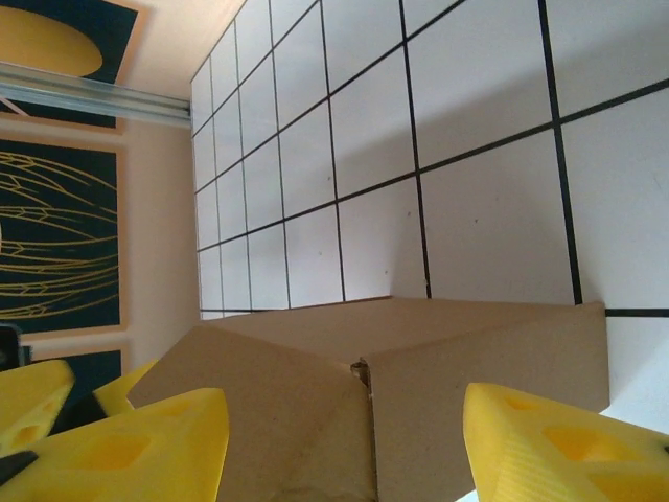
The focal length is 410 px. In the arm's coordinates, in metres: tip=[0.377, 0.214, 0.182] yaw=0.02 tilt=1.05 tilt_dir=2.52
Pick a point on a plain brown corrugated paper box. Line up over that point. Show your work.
Plain brown corrugated paper box: pixel (309, 439)
Spot straight below the gripper: (638, 340)
Offset right in the picture: about -0.021 m
Offset up in the picture: about -0.014 m
Picture right, in the arm's axes = (cos(yaw), sin(yaw)) = (cos(0.02), sin(0.02)) = (1.000, 0.020)
Picture up, in the arm's axes = (-sin(yaw), cos(yaw)) = (-0.020, 1.000)
Move = offset right * picture right + offset up * picture up = -0.021 * (1.000, 0.020) + (-0.014) * (-0.020, 1.000) = (-0.021, -0.014) m
New position = tip + move = (0.377, 0.214) + (-0.021, -0.014) = (0.356, 0.200) m
Distance to move = sqrt((-0.021)^2 + (-0.014)^2) = 0.025 m
Lined up before the move (within 0.02 m)? 0.025 >= 0.02, so no
